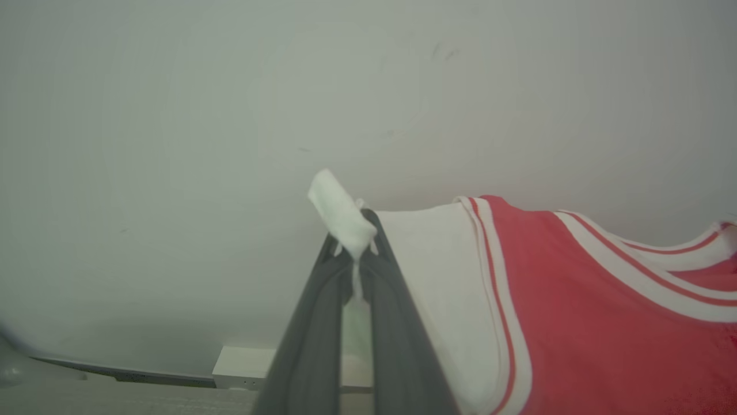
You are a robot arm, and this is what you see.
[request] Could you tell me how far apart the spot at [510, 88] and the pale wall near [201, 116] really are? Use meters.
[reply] 0.273
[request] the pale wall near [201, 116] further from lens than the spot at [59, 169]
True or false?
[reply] false
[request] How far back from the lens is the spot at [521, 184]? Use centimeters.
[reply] 26.8
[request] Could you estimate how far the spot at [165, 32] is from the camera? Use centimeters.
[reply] 22.5
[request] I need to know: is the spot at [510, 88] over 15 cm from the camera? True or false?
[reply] true
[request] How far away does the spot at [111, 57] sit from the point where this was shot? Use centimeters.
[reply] 23.8
